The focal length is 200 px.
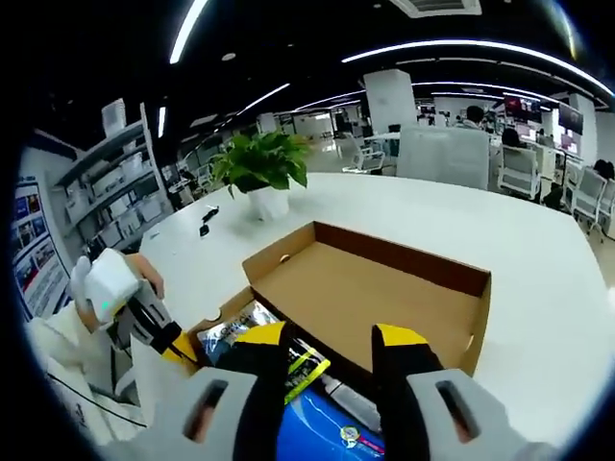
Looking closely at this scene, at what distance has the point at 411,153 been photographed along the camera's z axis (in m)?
0.800

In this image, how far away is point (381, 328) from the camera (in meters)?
0.094

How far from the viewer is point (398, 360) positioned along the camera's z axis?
6.6 cm

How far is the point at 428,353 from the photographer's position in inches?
2.62

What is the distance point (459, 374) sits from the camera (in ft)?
0.152

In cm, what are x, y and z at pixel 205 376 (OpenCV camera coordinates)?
(-4.1, 5.0, 4.9)

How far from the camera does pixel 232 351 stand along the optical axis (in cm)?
7.0

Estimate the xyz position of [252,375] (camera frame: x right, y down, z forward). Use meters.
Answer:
(-0.025, 0.050, 0.055)

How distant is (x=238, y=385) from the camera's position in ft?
0.158

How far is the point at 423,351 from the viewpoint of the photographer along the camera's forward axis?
0.228ft

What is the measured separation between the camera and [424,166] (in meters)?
0.775

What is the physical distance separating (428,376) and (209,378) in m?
0.076

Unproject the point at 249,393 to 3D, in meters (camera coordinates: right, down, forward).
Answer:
(-0.023, 0.050, 0.046)
